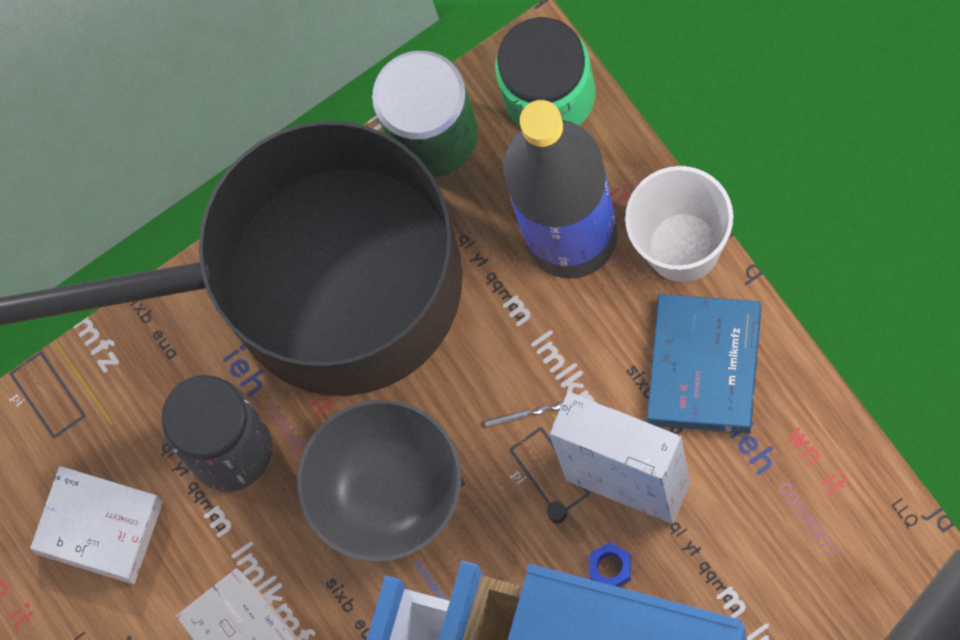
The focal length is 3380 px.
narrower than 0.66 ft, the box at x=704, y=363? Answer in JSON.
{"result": true}
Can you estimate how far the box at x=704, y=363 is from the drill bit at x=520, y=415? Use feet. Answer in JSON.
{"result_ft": 0.5}
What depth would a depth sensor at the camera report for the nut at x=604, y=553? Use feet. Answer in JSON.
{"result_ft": 8.8}
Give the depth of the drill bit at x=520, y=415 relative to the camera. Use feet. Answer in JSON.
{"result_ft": 8.9}
